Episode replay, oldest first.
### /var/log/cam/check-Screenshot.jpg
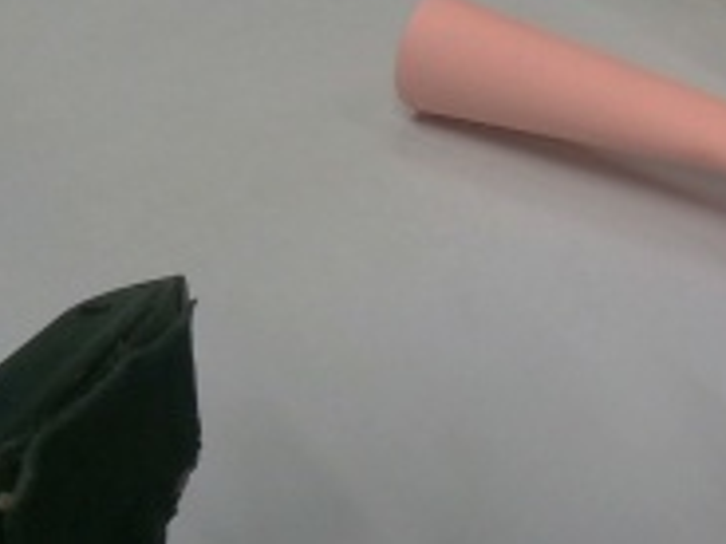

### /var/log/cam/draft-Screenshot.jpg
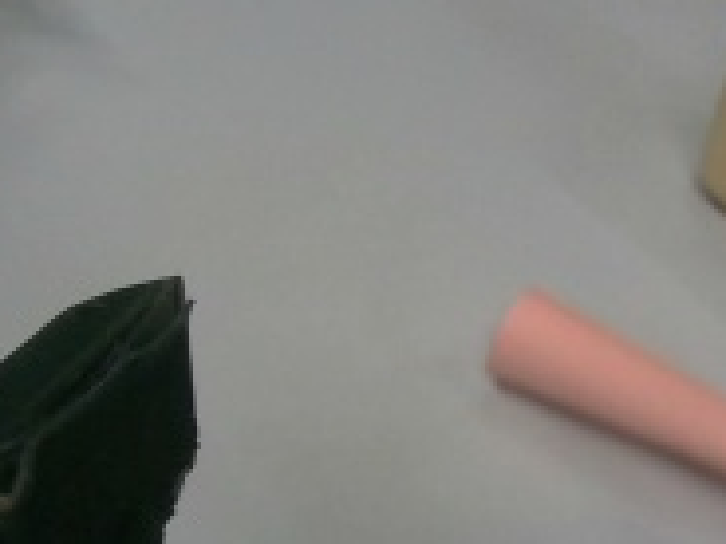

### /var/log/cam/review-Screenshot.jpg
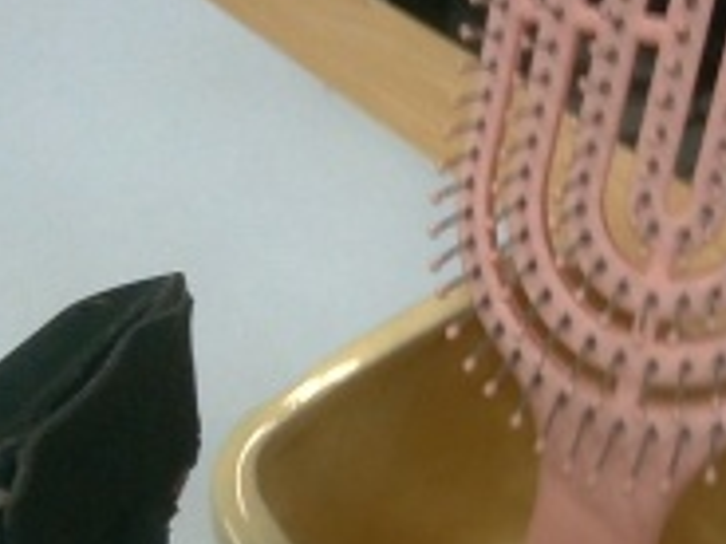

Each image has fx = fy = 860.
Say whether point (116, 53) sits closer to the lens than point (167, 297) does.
no
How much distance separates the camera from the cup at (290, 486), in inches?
around 5.3 inches
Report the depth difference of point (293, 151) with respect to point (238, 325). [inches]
around 2.7 inches
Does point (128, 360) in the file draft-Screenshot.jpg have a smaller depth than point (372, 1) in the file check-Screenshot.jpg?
yes
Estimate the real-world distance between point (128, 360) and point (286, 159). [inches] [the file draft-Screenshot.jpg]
around 11.1 inches
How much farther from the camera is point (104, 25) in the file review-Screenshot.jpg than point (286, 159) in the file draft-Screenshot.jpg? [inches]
3.1 inches
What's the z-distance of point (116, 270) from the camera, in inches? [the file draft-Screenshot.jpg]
around 12.0 inches
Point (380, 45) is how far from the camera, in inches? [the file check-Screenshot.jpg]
around 10.0 inches
